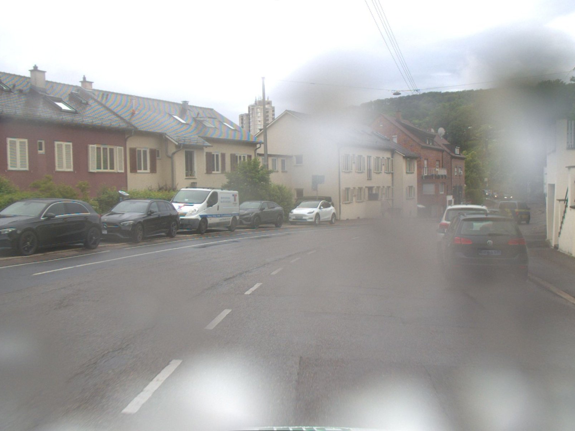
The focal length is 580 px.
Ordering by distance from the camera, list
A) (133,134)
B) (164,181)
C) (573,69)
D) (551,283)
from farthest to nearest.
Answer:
(164,181)
(133,134)
(573,69)
(551,283)

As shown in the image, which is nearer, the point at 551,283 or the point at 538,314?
the point at 538,314

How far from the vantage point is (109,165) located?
33463 millimetres

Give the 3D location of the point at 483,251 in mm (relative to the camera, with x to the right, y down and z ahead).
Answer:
(4118, 722, 12298)

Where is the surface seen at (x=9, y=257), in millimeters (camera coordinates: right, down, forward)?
(-6978, 1014, 14409)

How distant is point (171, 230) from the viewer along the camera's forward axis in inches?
896

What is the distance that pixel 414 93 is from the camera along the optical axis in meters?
35.9

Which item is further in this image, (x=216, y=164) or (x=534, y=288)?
(x=216, y=164)

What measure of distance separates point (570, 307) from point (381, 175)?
50.1m

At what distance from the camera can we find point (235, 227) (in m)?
28.7

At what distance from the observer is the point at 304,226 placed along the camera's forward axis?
36.8m

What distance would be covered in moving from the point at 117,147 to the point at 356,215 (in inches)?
1023

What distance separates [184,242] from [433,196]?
5410 cm

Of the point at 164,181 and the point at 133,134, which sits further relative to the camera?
the point at 164,181

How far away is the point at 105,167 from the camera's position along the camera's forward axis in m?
33.5

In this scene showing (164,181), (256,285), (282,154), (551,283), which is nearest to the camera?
(256,285)

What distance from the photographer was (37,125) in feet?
94.5

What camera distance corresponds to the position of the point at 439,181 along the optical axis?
233 feet

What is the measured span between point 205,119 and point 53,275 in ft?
110

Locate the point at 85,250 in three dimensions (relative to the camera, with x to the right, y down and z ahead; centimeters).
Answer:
(-610, 101, 1740)

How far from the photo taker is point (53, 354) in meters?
5.82

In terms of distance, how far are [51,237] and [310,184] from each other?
37095 mm

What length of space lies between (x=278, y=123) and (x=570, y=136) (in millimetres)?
33661
